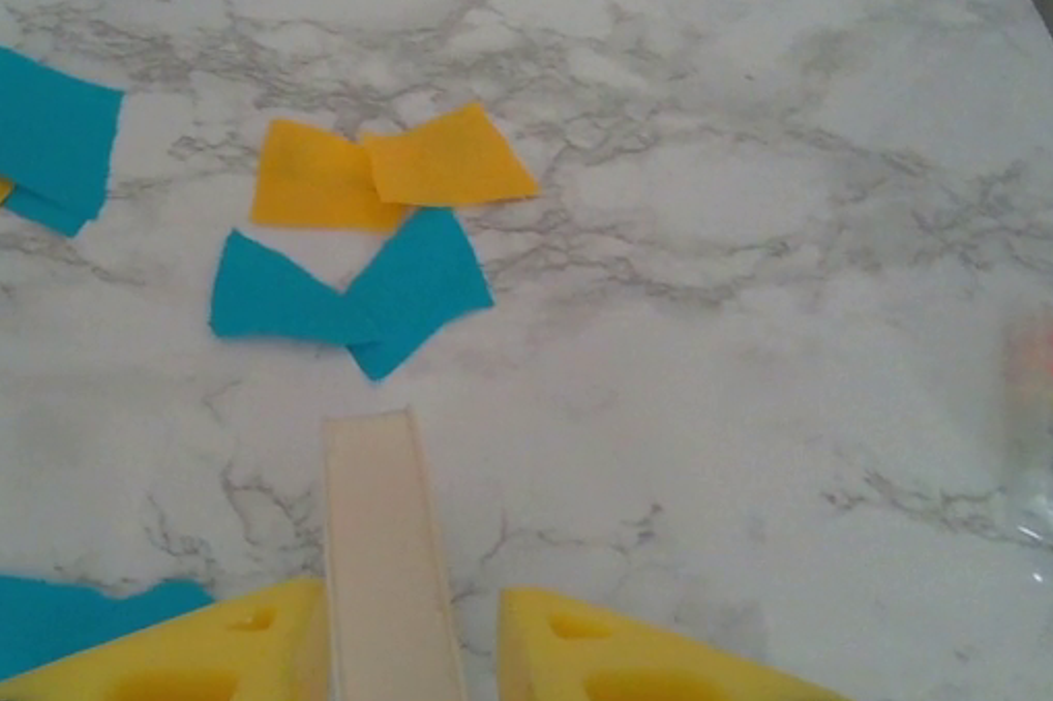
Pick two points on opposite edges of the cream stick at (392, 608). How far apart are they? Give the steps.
Physical size ~ 1.3 cm
Opposite edges: (328, 615), (450, 603)
Size in the image = sqrt((450 - 328)**2 + (615 - 603)**2) = 123 px
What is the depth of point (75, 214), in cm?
30.1
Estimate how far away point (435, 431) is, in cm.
28.2
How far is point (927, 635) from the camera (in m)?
0.271
